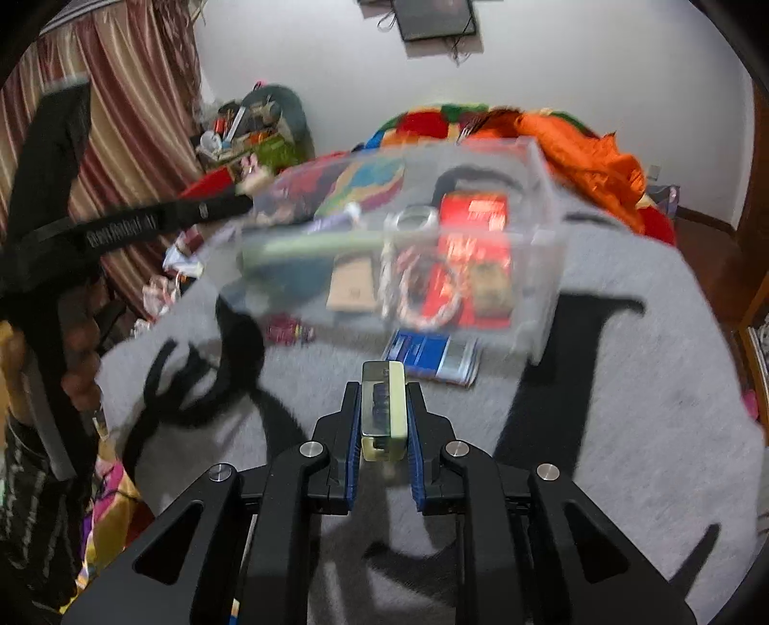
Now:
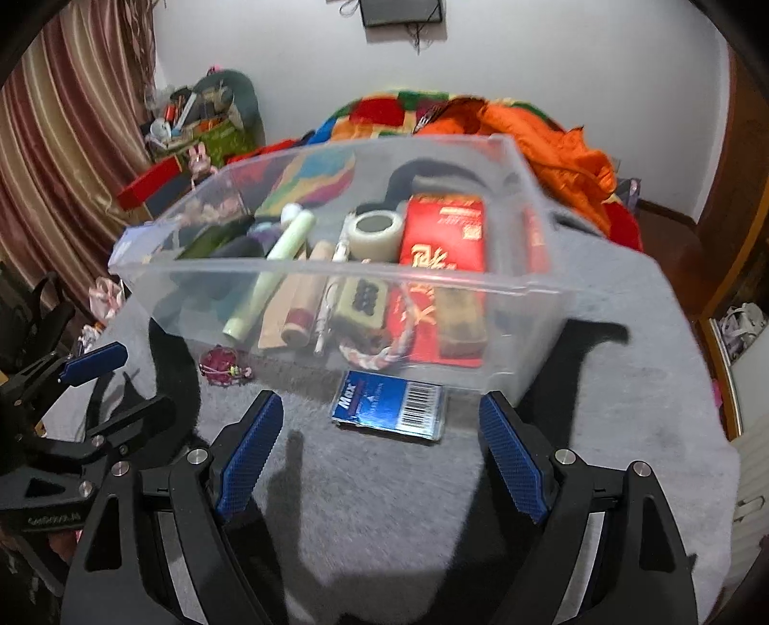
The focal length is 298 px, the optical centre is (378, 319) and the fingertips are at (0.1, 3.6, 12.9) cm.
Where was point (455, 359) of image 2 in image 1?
[488, 321]
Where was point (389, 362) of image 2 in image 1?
[432, 326]
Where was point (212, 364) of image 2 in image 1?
[278, 328]
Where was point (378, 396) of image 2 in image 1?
[421, 350]
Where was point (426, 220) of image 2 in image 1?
[457, 213]
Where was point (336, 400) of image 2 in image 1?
[386, 352]
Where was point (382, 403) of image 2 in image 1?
[425, 355]
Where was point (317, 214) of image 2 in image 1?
[370, 216]
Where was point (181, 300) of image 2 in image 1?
[247, 280]
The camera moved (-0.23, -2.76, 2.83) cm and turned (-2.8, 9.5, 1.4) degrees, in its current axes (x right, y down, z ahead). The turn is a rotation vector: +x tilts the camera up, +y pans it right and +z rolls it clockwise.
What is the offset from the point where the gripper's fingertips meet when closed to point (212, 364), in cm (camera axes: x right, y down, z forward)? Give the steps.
In image 1: (278, 328)
Lens distortion: too large to triangulate
Depth by eye ≈ 15.9 cm
Right of the camera ≈ -10.1 cm
Down from the camera ≈ 2.8 cm
Offset = (right, down, depth) − fingertips = (-10.1, 2.8, 15.9) − (0.1, 3.6, 12.9) = (-10.2, -0.8, 3.0) cm
Between the fingers? no
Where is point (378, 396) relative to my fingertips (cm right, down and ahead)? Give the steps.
In image 1: (421, 350)
Lens distortion: small
With the camera's turn undone = (421, 350) rotated by (2.8, -9.5, -1.4) degrees = (372, 335)
Shift in y = 335 − 396 = -61 px
Pixels from centre = 335 − 319 = 16 px
Depth = (focal length × move down − pixels from centre × move ahead) / shift = (298 × (-2.76) − 16 × 2.83) / (-61) = (-822.48 − 45.28) / (-61) = -867.76 / (-61) = 14.2 cm
Right of the camera = (x − centre x) × depth / focal length = (378 − 378) × 14.2 / 298 = 0.0 cm
Down from the camera = (y − centre y) × depth / focal length = (396 − 319) × 14.2 / 298 = 3.7 cm
Offset = (right, down, depth) − fingertips = (0.0, 3.7, 14.2) − (0.1, 3.6, 12.9) = (-0.1, 0.1, 1.3) cm
Between the fingers? maybe
